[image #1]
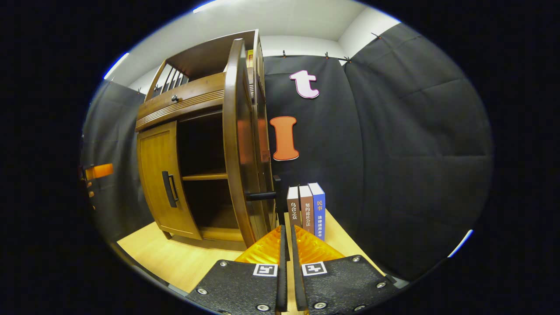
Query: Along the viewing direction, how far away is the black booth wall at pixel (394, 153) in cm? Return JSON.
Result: {"value_cm": 62.2}
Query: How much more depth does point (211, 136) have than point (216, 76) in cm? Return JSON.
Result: {"value_cm": 39.3}
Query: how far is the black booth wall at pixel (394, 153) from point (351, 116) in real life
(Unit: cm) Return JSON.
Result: {"value_cm": 42.6}
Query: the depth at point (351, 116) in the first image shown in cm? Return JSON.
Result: {"value_cm": 87.2}
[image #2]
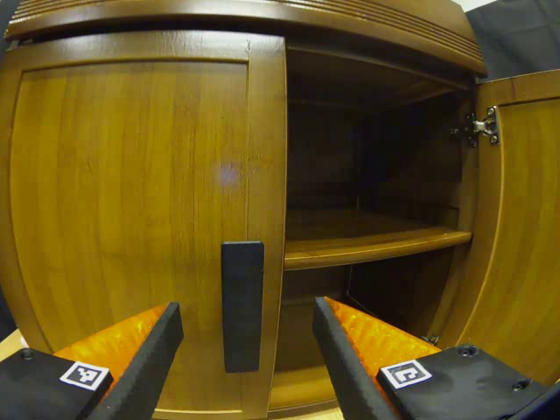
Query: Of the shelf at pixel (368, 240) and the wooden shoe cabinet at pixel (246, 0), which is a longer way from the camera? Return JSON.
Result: {"value": "shelf"}
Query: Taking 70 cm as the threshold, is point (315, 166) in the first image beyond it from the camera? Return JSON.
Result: {"value": true}
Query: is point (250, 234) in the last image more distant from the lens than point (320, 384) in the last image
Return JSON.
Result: {"value": false}
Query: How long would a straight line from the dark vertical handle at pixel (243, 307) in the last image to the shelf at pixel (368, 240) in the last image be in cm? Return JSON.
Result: {"value_cm": 16.8}
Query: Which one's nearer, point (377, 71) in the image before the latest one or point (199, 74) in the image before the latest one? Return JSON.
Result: {"value": "point (377, 71) in the image before the latest one"}
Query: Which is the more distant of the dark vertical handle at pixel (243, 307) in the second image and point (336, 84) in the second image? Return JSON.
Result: {"value": "point (336, 84) in the second image"}
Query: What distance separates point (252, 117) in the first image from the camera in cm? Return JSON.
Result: {"value_cm": 38.2}
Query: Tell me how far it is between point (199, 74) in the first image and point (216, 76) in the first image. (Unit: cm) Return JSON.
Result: {"value_cm": 69.4}
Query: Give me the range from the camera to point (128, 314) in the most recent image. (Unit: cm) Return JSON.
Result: {"value_cm": 21.6}
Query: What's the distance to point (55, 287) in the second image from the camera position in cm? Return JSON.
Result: {"value_cm": 18.9}
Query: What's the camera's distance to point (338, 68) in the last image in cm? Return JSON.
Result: {"value_cm": 26.5}
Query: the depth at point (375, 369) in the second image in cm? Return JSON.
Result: {"value_cm": 8.5}
